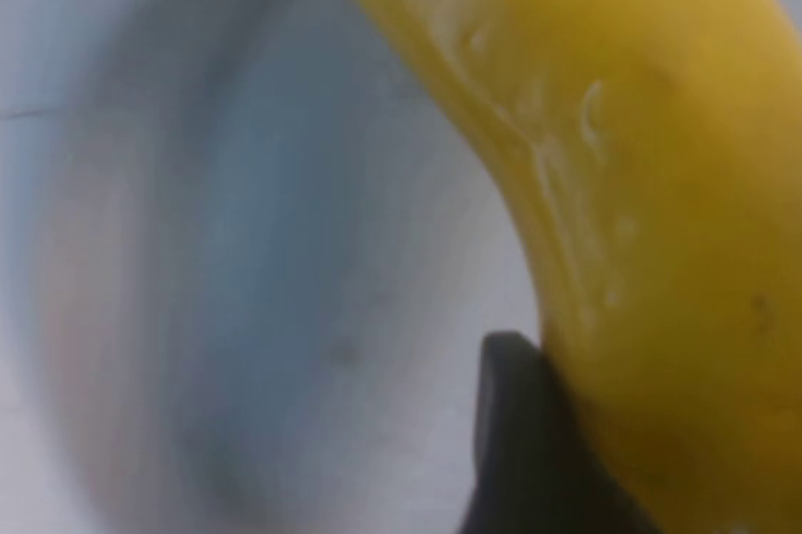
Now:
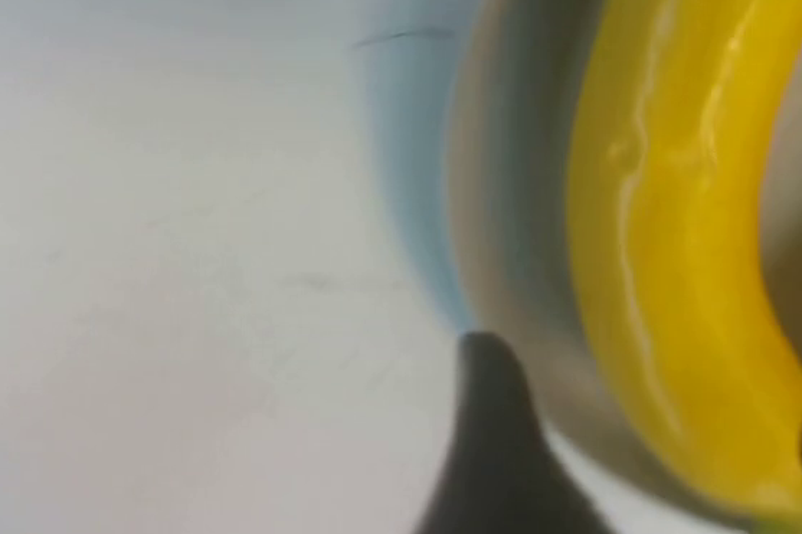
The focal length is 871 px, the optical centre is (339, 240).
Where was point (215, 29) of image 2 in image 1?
out of view
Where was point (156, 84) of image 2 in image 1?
out of view
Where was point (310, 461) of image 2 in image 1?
out of view
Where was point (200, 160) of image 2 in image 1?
out of view
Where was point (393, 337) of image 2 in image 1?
[8, 485]
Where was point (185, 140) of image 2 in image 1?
out of view
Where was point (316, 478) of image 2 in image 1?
out of view
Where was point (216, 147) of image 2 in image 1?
out of view
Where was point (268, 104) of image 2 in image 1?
out of view
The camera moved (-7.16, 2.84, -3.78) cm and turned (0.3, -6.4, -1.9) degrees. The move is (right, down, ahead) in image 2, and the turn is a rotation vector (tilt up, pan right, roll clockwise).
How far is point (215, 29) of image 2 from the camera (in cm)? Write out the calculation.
Same point in image 1: out of view, so can't triangulate
Depth ≈ 24.1 cm
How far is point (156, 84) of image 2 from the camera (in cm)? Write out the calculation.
Same point in image 1: out of view, so can't triangulate
Depth ≈ 24.7 cm
